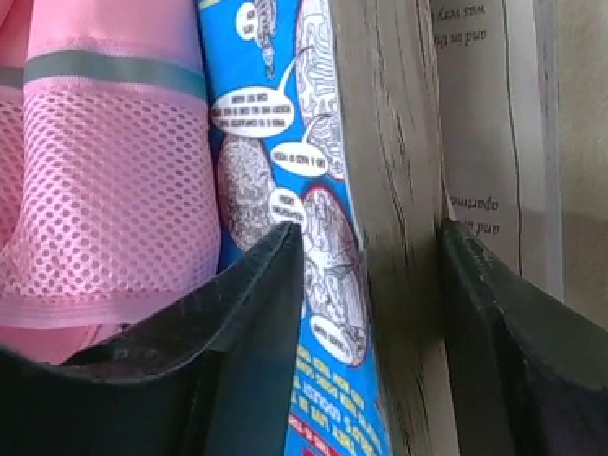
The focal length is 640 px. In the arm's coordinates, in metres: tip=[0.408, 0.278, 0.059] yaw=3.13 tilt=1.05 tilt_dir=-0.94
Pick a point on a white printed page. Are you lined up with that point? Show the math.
White printed page: pixel (491, 2)
Going straight down, the gripper lands at: (367, 235)
Gap right in the picture ≈ 0.005 m
Gap up in the picture ≈ 0.056 m
Picture right, in the arm's axes = (cos(yaw), sin(yaw)) = (cos(3.13), sin(3.13)) = (-1.000, 0.012)
Picture up, in the arm's axes = (-sin(yaw), cos(yaw)) = (-0.012, -1.000)
Move = gap right · picture right + gap up · picture up = 0.005 · (-1.000, 0.012) + 0.056 · (-0.012, -1.000) = (-0.006, -0.056) m
Goal = tip + move = (0.408, 0.278) + (-0.006, -0.056) = (0.402, 0.222) m
Length of the move = √((-0.006)² + (-0.056)²) = 0.056 m
Lined up (within 0.02 m)? 0.056 ≥ 0.02, so no
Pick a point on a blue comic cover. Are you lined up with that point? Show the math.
Blue comic cover: pixel (308, 54)
Going straight down, the gripper lands at: (367, 235)
Gap right in the picture ≈ -0.012 m
Gap up in the picture ≈ 0.042 m
Picture right, in the arm's axes = (cos(yaw), sin(yaw)) = (cos(3.13), sin(3.13)) = (-1.000, 0.012)
Picture up, in the arm's axes = (-sin(yaw), cos(yaw)) = (-0.012, -1.000)
Move = gap right · picture right + gap up · picture up = -0.012 · (-1.000, 0.012) + 0.042 · (-0.012, -1.000) = (0.011, -0.042) m
Goal = tip + move = (0.408, 0.278) + (0.011, -0.042) = (0.419, 0.236) m
Length of the move = √(0.011² + (-0.042)²) = 0.043 m
Lined up (within 0.02 m)? 0.043 ≥ 0.02, so no
